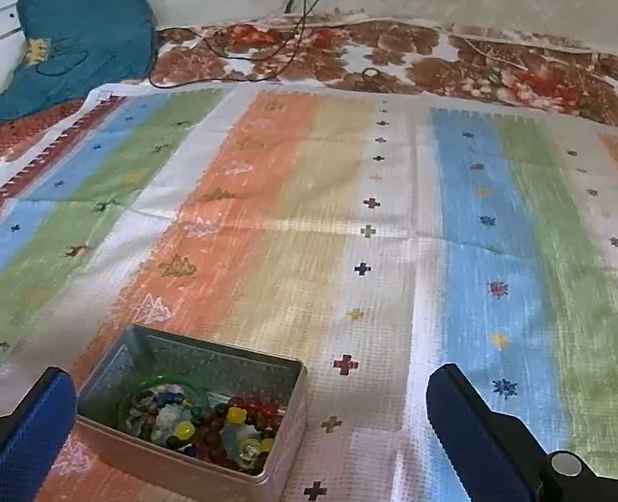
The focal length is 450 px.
Between pixel 334,273 and pixel 38,220, the one that comes first in depth is pixel 334,273.
The camera sees pixel 83,162 at a depth of 0.654 metres.
Looking at pixel 445,20 and pixel 167,323, what sits nearer the lens is pixel 167,323.
